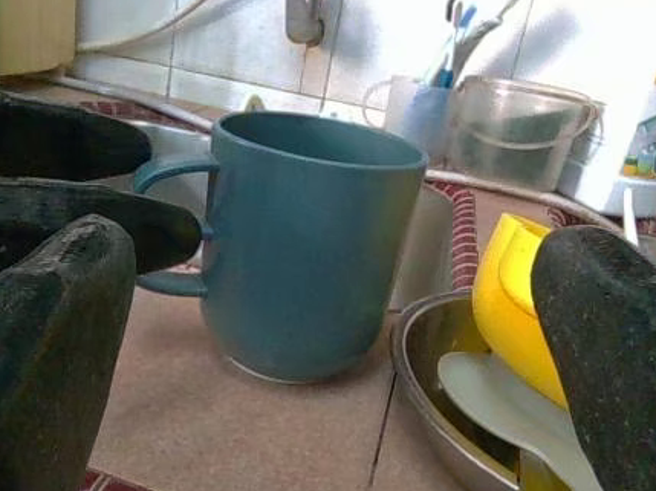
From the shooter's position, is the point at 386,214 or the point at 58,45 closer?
the point at 386,214

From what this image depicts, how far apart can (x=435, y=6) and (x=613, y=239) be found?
613 mm

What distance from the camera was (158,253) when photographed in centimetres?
17.9

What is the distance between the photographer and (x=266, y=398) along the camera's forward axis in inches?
9.50

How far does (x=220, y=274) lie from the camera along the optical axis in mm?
234

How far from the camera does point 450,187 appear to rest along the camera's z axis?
596 mm

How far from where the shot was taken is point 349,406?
247 millimetres

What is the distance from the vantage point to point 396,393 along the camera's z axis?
25.9 cm

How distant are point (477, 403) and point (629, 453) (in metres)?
0.15

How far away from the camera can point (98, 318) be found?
81 millimetres

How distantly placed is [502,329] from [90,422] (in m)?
0.16

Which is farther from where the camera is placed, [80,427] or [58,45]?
[58,45]

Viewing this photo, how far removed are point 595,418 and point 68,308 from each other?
0.228 feet

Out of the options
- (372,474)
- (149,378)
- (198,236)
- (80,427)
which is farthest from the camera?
(149,378)

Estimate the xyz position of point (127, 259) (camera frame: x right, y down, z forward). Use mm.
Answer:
(-32, 2, 96)

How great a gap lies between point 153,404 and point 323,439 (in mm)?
63

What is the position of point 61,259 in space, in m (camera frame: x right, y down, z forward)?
(-0.034, 0.002, 0.078)

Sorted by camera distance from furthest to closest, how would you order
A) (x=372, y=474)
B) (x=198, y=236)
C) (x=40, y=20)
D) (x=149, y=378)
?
(x=40, y=20) → (x=149, y=378) → (x=372, y=474) → (x=198, y=236)

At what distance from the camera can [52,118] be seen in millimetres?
213

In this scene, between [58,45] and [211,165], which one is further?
[58,45]

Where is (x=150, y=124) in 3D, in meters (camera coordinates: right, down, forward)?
(-0.193, -0.132, 0.658)

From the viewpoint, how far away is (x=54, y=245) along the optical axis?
8.3 centimetres
